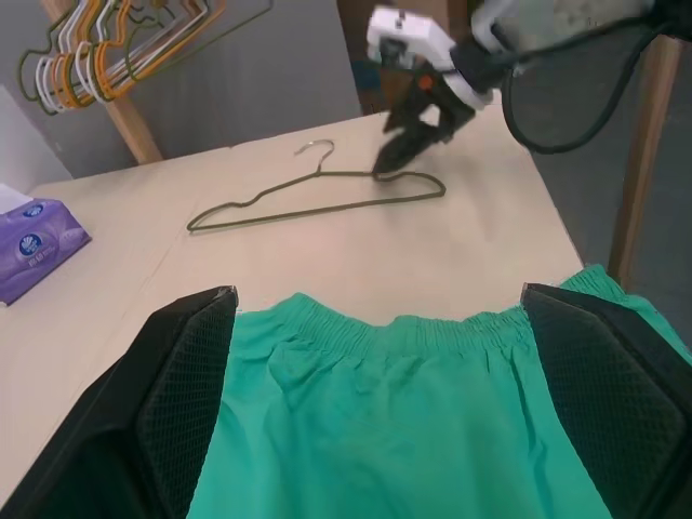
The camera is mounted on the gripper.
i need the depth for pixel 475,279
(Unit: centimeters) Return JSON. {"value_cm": 31.3}
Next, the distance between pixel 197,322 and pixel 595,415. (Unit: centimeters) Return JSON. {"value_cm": 7.4}
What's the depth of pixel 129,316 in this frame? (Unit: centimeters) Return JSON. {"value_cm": 39.0}
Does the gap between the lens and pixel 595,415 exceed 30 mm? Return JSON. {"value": true}
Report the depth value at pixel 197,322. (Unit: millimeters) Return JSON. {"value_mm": 79}
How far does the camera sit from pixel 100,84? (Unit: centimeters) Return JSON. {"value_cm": 52.3}
